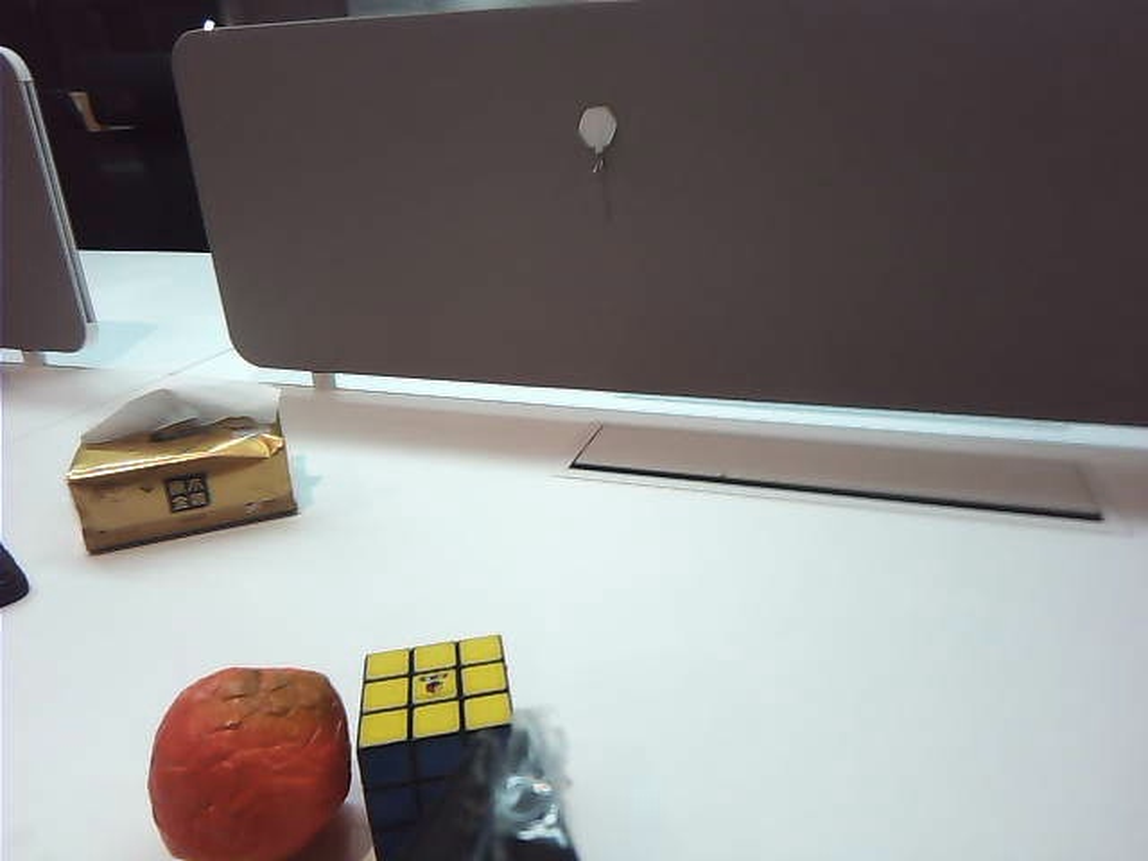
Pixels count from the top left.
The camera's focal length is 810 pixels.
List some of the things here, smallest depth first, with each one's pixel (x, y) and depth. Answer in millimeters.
red apple: [248, 765]; 282 mm
rubik's cube: [420, 707]; 309 mm
black plastic object: [13, 582]; 498 mm
gold tissue pack: [167, 463]; 546 mm
gray desk divider panel: [931, 205]; 606 mm
gray desk divider panel: [43, 300]; 913 mm

